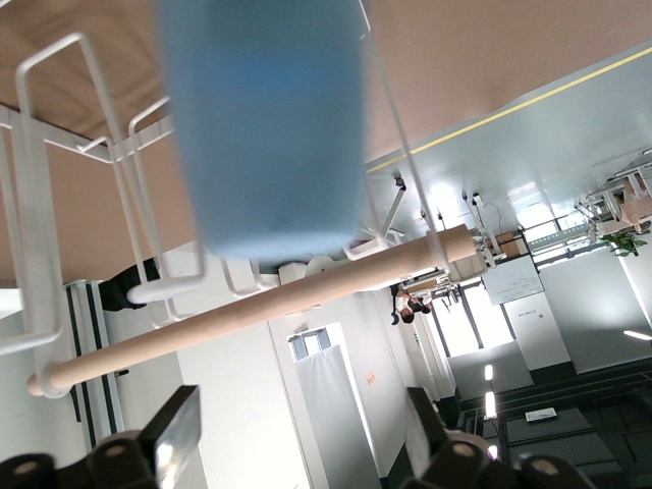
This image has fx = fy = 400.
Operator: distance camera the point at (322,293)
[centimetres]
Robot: About 17.9 cm from the camera.
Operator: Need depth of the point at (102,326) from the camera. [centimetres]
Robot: Depth: 65.7 cm.
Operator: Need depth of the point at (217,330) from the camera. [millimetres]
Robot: It's about 194 mm away.
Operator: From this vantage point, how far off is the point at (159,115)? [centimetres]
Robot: Its depth is about 29.4 cm.
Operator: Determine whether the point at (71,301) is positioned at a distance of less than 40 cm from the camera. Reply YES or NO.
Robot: NO
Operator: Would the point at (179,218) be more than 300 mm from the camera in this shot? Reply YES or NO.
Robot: YES
